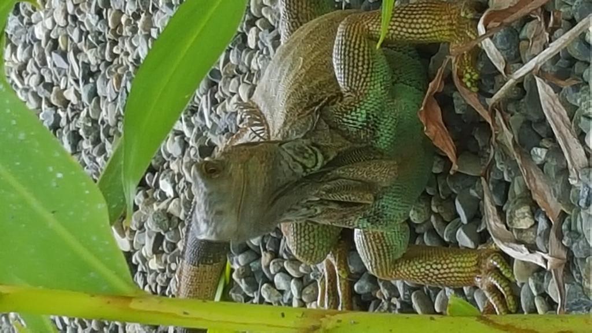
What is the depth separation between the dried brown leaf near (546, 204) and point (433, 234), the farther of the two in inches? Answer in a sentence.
The gap is 5.1 inches.
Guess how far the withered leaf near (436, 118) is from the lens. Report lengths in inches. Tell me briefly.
About 29.8 inches.
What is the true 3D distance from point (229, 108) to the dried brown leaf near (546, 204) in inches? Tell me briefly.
14.8 inches
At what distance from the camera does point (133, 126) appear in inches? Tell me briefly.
Roughly 22.3 inches.
